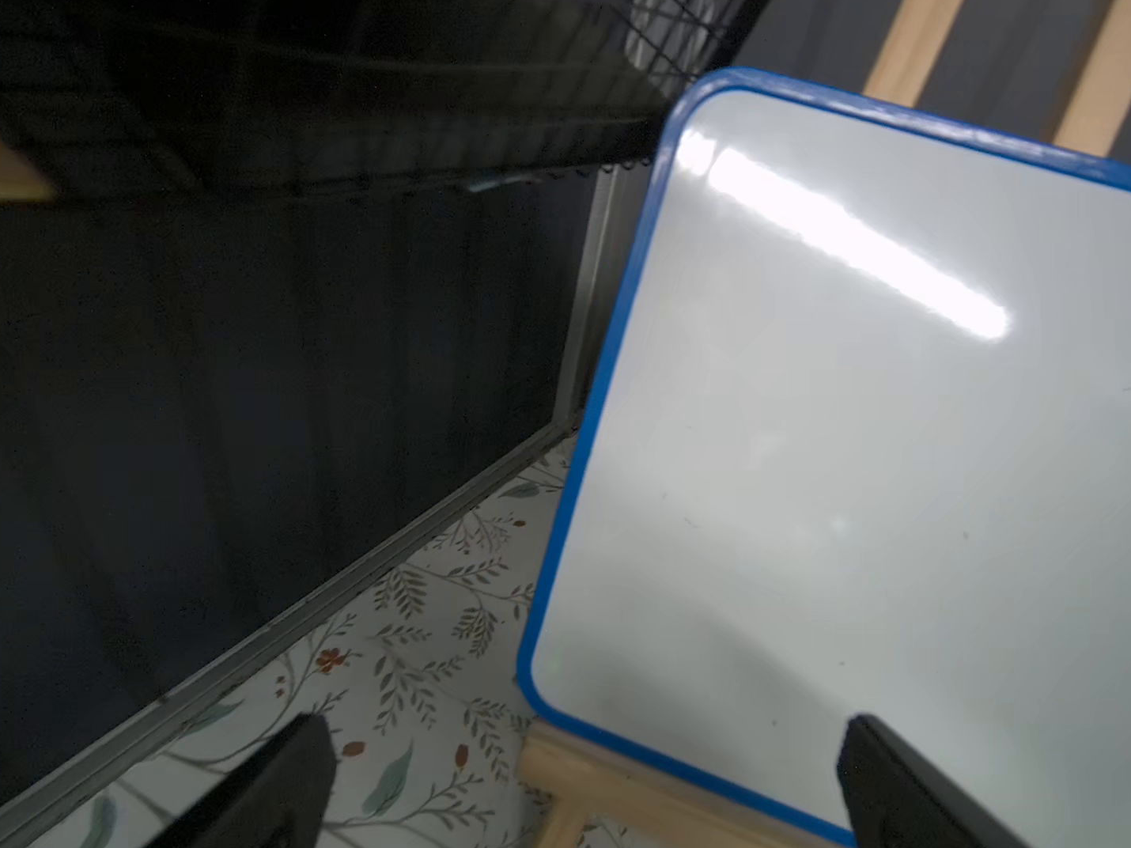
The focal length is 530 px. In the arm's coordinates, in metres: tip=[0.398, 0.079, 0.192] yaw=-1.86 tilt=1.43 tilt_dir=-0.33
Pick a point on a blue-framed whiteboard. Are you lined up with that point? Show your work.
Blue-framed whiteboard: pixel (974, 500)
Spot straight below the gripper: below the picture
Gap right in the picture ≈ 0.115 m
Gap up in the picture ≈ 0.069 m
Picture right, in the arm's axes = (cos(yaw), sin(yaw)) = (cos(-1.86), sin(-1.86)) = (-0.285, -0.958)
Picture up, in the arm's axes = (-sin(yaw), cos(yaw)) = (0.958, -0.285)
Move = gap right * picture right + gap up * picture up = 0.115 * (-0.285, -0.958) + 0.069 * (0.958, -0.285) = (0.033, -0.130) m
New position = tip + move = (0.398, 0.079) + (0.033, -0.130) = (0.431, -0.051) m
Distance to move = sqrt(0.033^2 + (-0.130)^2) = 0.134 m
Lined up (within 0.02 m)? 0.134 >= 0.02, so no
